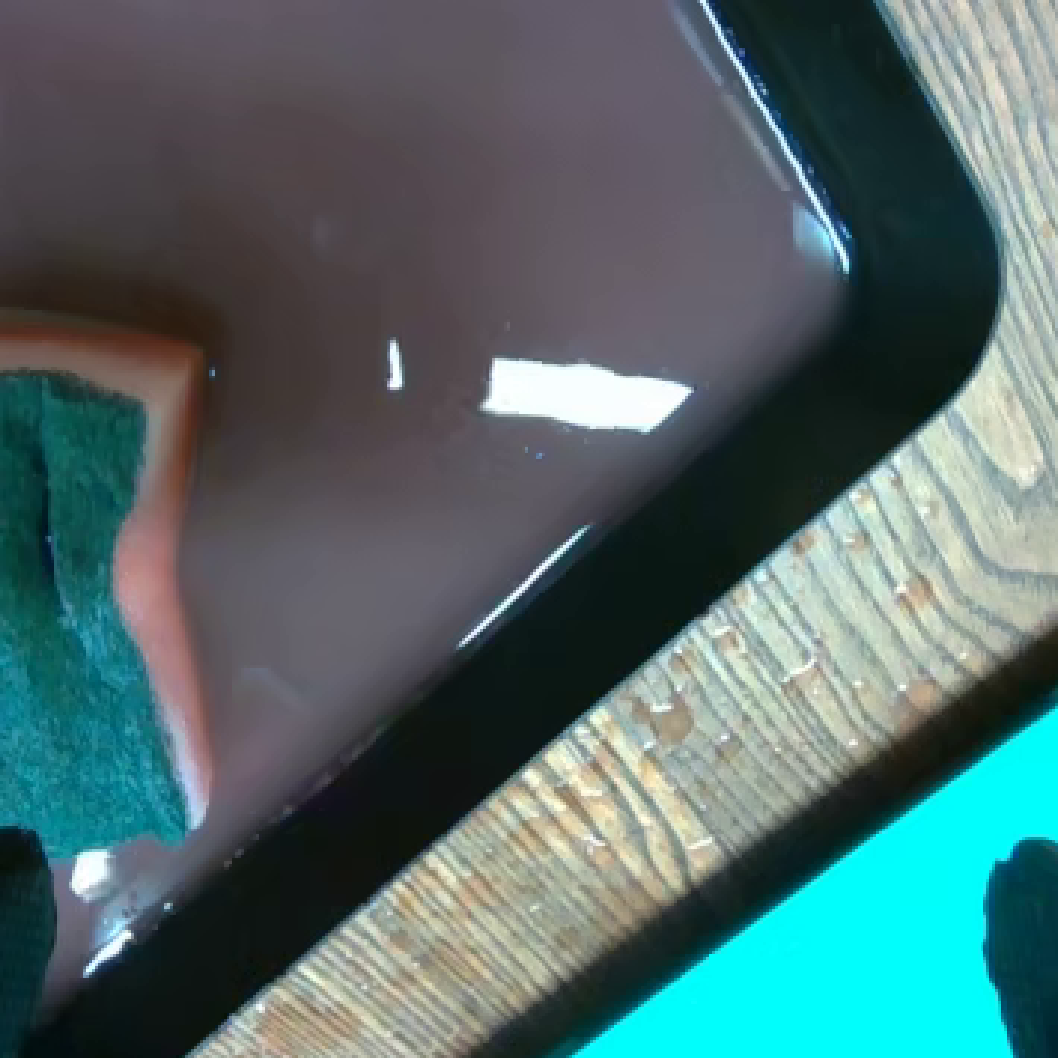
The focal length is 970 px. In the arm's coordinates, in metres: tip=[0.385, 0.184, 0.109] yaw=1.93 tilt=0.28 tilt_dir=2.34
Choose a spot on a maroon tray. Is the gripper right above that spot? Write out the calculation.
Maroon tray: at (457, 242)
Spot straight below the gripper: (378, 525)
Gap right in the image ~ 0.016 m
Gap up in the image ~ 0.055 m
Image right, in the arm's axes = (cos(yaw), sin(yaw)) = (cos(1.93), sin(1.93)) = (-0.352, 0.936)
Image up, in the arm's axes = (-sin(yaw), cos(yaw)) = (-0.936, -0.352)
Move = gap right * image right + gap up * image up = 0.016 * (-0.352, 0.936) + 0.055 * (-0.936, -0.352) = (-0.057, -0.004) m
Target = tip + move = (0.385, 0.184) + (-0.057, -0.004) = (0.328, 0.180) m
Length of the move = sqrt((-0.057)**2 + (-0.004)**2) = 0.057 m
Lined up (within 0.02 m)? 0.057 >= 0.02, so no
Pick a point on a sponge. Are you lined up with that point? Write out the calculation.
Sponge: at (43, 597)
Spot straight below the gripper: (378, 525)
Gap right in the image ~ -0.058 m
Gap up in the image ~ 0.000 m
Image right, in the arm's axes = (cos(yaw), sin(yaw)) = (cos(1.93), sin(1.93)) = (-0.352, 0.936)
Image up, in the arm's axes = (-sin(yaw), cos(yaw)) = (-0.936, -0.352)
Move = gap right * image right + gap up * image up = -0.058 * (-0.352, 0.936) + 0.000 * (-0.936, -0.352) = (0.020, -0.054) m
Target = tip + move = (0.385, 0.184) + (0.020, -0.054) = (0.405, 0.130) m
Length of the move = sqrt(0.020**2 + (-0.054)**2) = 0.058 m
Lined up (within 0.02 m)? 0.058 >= 0.02, so no
